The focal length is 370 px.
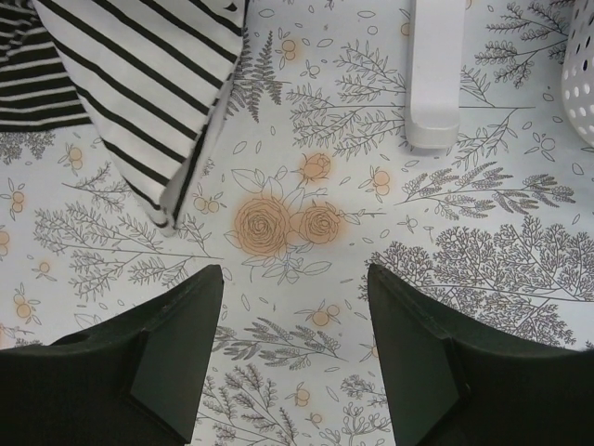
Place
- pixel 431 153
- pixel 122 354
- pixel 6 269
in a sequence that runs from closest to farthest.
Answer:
1. pixel 122 354
2. pixel 431 153
3. pixel 6 269

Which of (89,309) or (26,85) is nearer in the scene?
(26,85)

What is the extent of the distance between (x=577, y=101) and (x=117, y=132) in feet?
0.910

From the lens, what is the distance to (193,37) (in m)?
0.236

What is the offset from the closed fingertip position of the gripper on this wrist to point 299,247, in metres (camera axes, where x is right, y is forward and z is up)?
(0.003, 0.108, 0.005)

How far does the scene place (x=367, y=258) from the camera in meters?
0.252

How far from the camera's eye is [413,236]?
0.807 ft

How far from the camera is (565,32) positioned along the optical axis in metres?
0.223

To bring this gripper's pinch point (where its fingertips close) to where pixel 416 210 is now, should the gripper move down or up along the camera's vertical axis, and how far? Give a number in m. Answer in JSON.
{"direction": "up", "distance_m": 0.030}

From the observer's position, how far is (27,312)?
0.291 m

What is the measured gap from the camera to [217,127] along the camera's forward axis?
0.842 feet

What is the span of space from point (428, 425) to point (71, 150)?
0.296 meters

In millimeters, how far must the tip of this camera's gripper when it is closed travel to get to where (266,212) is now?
114

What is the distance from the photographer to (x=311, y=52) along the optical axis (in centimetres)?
24.4

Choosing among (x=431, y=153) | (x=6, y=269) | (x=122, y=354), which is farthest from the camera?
(x=6, y=269)

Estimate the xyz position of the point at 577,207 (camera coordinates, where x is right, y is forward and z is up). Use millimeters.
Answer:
(179, 231, 12)

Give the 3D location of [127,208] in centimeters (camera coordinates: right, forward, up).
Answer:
(-12.7, 27.2, 1.4)

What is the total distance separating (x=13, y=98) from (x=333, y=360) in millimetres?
295

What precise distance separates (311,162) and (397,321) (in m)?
0.163

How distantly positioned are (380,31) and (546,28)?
0.101m

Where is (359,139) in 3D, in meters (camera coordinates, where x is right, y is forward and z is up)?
(0.042, 0.245, 0.059)

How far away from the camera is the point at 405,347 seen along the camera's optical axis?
99 millimetres

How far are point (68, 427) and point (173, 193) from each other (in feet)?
0.731

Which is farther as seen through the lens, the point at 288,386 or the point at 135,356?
the point at 288,386

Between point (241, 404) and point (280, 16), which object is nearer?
point (280, 16)

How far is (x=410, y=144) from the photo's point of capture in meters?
0.241

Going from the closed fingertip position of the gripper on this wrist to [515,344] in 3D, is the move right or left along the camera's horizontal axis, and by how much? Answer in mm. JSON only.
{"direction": "right", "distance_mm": 43}
